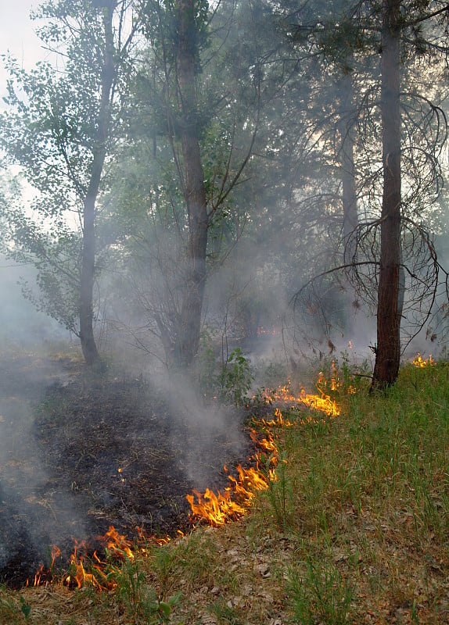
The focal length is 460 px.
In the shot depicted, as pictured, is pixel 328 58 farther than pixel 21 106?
No

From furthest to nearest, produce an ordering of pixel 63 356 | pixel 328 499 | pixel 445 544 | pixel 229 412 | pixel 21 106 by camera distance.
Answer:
pixel 63 356 → pixel 21 106 → pixel 229 412 → pixel 328 499 → pixel 445 544

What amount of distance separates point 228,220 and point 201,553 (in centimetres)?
1128

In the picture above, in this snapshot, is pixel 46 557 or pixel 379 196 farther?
pixel 379 196

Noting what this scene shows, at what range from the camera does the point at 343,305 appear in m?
15.2

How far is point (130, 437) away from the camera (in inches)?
281

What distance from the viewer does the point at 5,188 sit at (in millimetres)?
37375

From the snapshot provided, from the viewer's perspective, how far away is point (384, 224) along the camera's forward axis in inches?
309

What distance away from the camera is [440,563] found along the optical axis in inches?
143

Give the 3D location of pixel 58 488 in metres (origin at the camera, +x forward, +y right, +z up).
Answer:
(5.58, -2.02, -2.14)

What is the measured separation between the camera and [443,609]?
10.5ft

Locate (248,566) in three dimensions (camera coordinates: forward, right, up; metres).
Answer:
(4.00, 0.21, -2.21)

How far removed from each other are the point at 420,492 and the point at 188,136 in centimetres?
720

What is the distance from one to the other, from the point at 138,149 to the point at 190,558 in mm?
9380

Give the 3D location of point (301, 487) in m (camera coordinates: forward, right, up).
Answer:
(5.10, 0.86, -1.94)

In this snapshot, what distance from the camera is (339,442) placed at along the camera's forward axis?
6082 mm

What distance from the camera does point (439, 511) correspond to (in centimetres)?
426

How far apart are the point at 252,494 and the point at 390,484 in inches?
61.3

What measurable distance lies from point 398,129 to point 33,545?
7.92 metres

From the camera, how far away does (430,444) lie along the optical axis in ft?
17.6

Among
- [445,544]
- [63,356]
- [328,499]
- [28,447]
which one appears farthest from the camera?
[63,356]

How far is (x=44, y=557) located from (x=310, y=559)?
251 cm

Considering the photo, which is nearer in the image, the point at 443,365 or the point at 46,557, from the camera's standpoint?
the point at 46,557
